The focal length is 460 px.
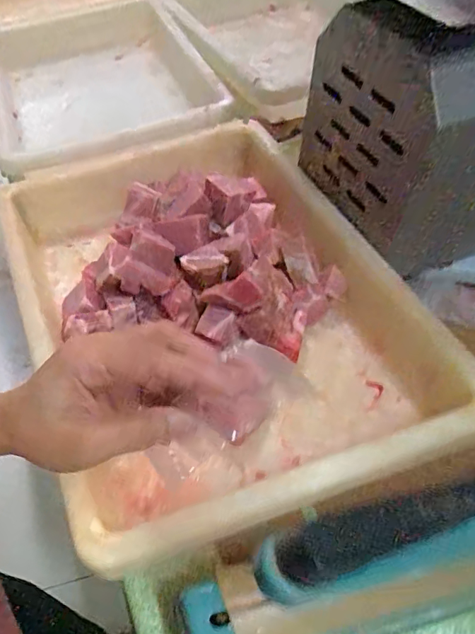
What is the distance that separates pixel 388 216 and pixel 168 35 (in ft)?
2.500

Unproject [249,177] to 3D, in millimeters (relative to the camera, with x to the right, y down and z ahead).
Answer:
(6, -181, 735)

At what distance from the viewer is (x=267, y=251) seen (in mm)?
616

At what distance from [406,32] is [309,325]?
280mm

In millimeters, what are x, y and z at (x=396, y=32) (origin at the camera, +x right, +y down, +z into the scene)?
(135, -242, 522)

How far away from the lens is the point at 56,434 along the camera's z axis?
209mm

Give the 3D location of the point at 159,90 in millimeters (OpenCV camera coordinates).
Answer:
(-192, -472, 1157)

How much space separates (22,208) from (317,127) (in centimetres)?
43.4

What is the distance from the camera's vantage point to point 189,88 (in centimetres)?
110.5

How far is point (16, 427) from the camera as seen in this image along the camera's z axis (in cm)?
21.3

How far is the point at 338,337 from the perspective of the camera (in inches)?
23.55

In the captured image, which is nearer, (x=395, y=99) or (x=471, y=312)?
(x=395, y=99)

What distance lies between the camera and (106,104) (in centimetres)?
121.5

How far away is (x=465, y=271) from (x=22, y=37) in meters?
1.347

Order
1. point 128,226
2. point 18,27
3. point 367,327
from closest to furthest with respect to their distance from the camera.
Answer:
1. point 367,327
2. point 128,226
3. point 18,27

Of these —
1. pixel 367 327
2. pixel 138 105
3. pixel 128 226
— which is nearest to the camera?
pixel 367 327

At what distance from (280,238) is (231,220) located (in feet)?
0.295

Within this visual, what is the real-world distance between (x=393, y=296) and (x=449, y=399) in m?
0.144

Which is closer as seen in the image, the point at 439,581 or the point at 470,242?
the point at 439,581

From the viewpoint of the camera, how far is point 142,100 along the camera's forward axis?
1171 millimetres

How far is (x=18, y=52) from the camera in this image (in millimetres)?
1410

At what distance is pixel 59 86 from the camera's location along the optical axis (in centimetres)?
113.7
